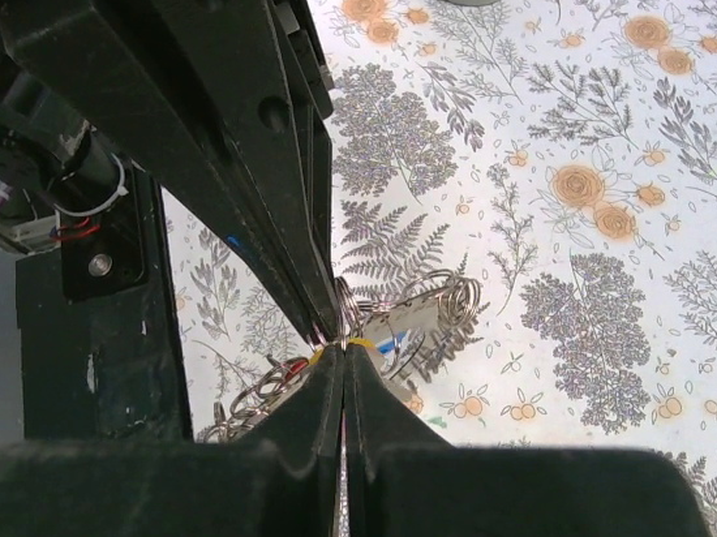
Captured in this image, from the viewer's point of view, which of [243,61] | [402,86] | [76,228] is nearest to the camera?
[243,61]

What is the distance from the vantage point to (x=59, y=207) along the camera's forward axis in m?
0.420

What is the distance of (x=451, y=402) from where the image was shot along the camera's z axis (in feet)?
1.158

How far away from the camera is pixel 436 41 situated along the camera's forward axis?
492mm

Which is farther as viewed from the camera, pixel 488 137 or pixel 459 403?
pixel 488 137

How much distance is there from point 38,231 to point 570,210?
1.469 feet

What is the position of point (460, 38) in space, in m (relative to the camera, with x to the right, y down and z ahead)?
(0.096, -0.216, 0.490)

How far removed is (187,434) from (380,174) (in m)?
0.255

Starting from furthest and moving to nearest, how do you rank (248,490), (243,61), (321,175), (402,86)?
(402,86) > (321,175) > (243,61) > (248,490)

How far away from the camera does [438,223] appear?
41.1 cm

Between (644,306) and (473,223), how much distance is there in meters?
0.137

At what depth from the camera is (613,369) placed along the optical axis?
35.3cm

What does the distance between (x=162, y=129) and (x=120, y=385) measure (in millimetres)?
309

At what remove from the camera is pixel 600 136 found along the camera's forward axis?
0.433 m

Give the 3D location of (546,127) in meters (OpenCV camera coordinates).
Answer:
(0.160, -0.120, 0.441)

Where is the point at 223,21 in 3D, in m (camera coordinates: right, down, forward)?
(-0.029, -0.053, 0.112)

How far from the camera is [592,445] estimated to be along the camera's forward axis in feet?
1.096

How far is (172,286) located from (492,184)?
0.890 ft

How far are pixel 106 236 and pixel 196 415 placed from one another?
175mm

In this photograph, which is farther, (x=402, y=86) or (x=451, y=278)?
(x=402, y=86)

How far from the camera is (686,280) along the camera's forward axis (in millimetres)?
375

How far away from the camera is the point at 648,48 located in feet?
1.531
